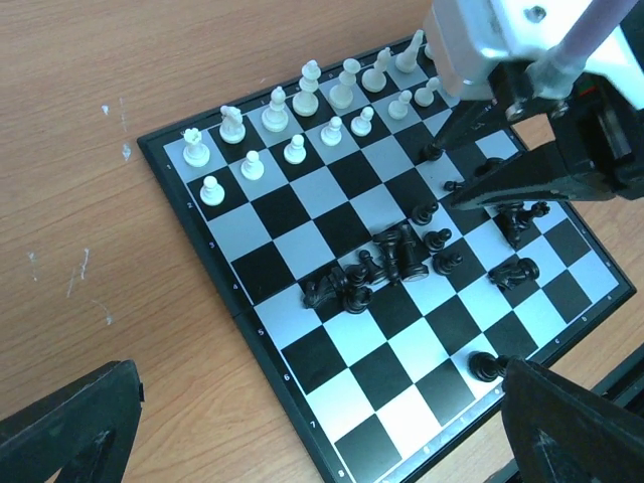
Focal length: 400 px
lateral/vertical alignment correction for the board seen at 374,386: 3.4 cm right, 11.5 cm down
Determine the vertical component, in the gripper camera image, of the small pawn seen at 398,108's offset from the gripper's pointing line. 3.8 cm up
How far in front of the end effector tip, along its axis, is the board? about 11.5 cm
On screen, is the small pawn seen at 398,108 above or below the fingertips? above
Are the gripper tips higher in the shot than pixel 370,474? yes
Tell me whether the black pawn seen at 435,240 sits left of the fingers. no
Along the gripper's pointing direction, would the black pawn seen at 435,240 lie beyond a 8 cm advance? yes
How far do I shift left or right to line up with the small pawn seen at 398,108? 6.1 cm right
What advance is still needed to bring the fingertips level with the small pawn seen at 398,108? about 25.2 cm
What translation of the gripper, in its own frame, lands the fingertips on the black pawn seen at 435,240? 8.1 cm right, 4.4 cm down, 18.2 cm forward
